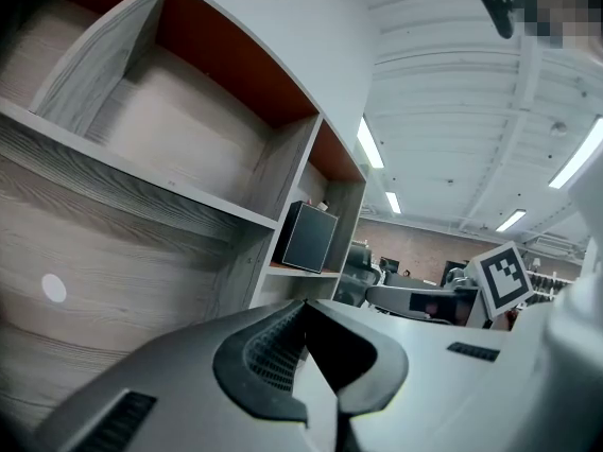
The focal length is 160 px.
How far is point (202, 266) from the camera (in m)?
0.268
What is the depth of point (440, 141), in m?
1.634
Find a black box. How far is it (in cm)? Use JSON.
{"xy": [306, 236], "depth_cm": 28.4}
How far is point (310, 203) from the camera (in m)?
0.472
